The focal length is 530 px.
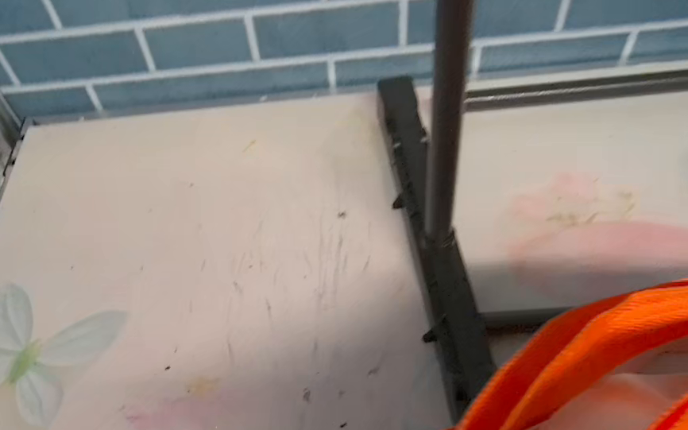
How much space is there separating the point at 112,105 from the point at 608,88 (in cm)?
41.4

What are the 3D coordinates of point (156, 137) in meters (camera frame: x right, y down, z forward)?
(-0.155, -0.055, 0.463)

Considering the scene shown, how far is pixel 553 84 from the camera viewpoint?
453 millimetres

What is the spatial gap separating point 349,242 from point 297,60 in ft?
0.552

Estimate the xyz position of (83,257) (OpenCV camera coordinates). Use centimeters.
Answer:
(-18.6, 3.0, 38.2)

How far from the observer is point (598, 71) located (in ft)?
1.605

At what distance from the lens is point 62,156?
457 mm

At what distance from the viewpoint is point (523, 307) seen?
12.85 inches

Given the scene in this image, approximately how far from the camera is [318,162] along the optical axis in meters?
0.432

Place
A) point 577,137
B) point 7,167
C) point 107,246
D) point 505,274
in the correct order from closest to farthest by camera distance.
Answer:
1. point 505,274
2. point 107,246
3. point 577,137
4. point 7,167

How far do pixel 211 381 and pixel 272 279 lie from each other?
0.078 meters

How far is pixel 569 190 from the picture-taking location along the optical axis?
15.36 inches

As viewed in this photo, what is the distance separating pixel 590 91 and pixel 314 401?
12.45 inches

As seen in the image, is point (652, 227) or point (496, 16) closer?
point (652, 227)

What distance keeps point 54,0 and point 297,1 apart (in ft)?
0.614

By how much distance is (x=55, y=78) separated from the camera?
49.4 cm

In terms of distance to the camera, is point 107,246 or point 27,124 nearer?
point 107,246

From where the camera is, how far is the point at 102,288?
36.1 centimetres

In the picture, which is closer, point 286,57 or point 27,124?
point 286,57

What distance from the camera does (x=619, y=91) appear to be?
0.448 metres

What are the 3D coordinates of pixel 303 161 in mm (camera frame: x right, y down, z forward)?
(-32, -34, 434)

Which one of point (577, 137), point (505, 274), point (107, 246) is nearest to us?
point (505, 274)

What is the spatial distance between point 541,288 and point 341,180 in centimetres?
16.4
